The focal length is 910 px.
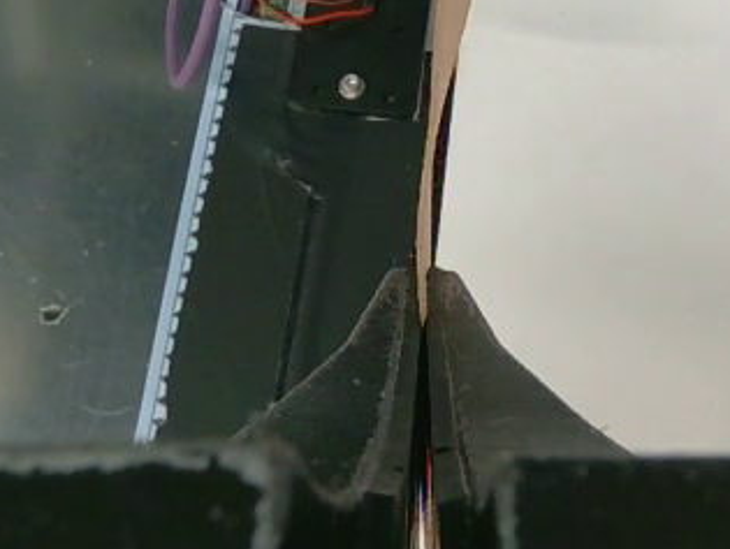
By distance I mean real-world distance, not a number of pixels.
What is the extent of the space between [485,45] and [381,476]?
0.457 meters

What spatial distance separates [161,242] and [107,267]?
0.031 meters

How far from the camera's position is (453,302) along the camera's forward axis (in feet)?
0.408

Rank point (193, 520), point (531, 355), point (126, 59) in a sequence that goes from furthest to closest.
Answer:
point (126, 59), point (531, 355), point (193, 520)

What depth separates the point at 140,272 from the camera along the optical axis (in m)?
0.494

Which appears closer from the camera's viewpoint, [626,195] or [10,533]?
[10,533]

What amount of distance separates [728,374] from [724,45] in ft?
0.595

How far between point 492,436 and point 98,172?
0.462 metres

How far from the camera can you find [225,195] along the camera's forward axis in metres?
0.496

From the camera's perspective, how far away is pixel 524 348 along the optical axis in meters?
0.465

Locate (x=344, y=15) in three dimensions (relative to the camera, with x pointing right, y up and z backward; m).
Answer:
(-0.012, 0.146, -0.501)

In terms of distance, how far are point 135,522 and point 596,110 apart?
48.1 centimetres

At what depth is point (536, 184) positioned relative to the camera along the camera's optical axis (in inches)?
18.92

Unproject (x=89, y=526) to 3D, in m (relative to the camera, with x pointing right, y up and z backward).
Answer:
(-0.010, -0.009, -0.034)

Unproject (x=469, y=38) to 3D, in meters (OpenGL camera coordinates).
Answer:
(0.059, 0.134, -0.501)

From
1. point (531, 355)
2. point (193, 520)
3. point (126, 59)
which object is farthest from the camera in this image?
point (126, 59)

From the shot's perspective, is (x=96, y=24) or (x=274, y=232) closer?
(x=274, y=232)

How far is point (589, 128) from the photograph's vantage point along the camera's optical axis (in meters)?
0.483

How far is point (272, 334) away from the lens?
47.9 centimetres

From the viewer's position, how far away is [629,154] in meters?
0.477

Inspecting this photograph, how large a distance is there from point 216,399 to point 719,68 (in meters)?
0.323

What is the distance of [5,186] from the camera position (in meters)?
0.513

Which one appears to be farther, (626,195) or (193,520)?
(626,195)
